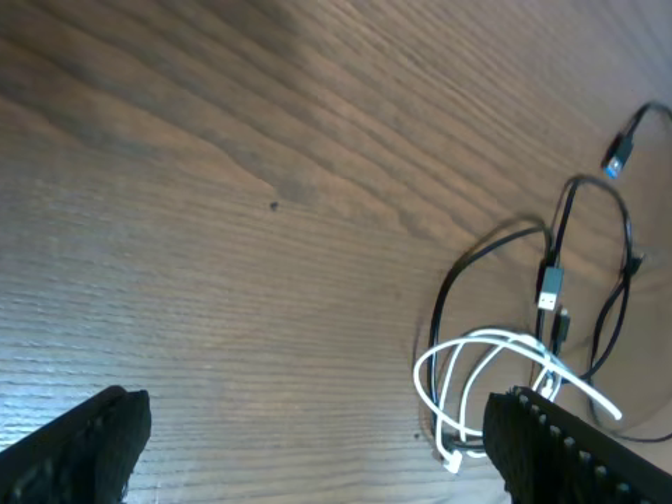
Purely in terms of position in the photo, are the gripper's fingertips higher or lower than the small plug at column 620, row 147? lower
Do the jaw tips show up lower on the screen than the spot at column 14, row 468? no
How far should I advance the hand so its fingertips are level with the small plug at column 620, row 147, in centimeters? 31.5 cm
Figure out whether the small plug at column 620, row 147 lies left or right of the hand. right
